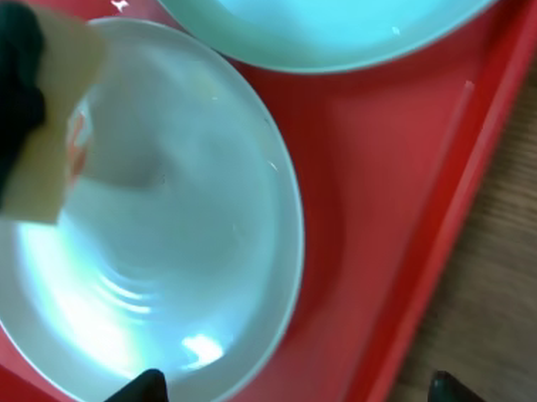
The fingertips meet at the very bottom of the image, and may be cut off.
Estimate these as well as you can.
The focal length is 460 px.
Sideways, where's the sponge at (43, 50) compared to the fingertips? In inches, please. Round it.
4 inches left or so.
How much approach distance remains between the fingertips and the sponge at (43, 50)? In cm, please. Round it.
It's 11 centimetres.
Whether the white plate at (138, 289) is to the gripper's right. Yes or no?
no
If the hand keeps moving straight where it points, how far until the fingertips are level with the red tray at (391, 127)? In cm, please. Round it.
12 centimetres more.
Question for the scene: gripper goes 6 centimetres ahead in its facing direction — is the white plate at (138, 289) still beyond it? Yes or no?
yes
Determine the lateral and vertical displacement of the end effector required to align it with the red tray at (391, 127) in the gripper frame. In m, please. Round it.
The in-plane displacement from the gripper axis to the red tray at (391, 127) amounts to 0.04 metres right and 0.03 metres up.
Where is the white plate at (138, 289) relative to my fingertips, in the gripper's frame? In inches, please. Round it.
It's 3 inches left, 2 inches down and 5 inches forward.
